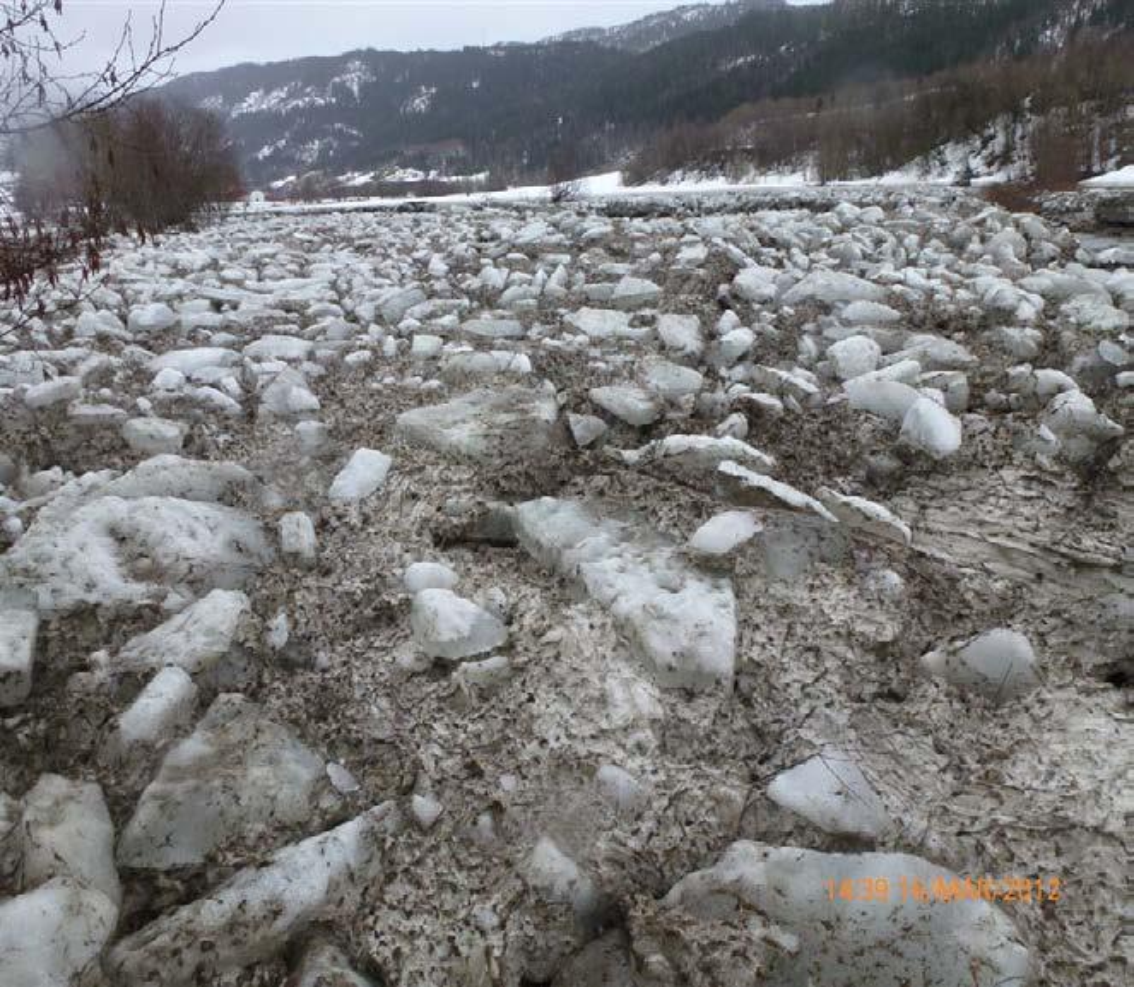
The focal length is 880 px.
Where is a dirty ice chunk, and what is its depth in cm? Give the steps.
Position in the image: (255, 909)
Endpoints: (115, 981), (385, 827)
Apparent span = sqrt((385 - 115)^2 + (981 - 827)^2) = 311 px
True span ≈ 75.0 cm
Depth = focal length * true span / apparent span = 880 * 75.0 / 311 = 212.2 cm
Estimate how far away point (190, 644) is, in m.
2.818
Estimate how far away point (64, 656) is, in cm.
280.3
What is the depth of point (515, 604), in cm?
312.9
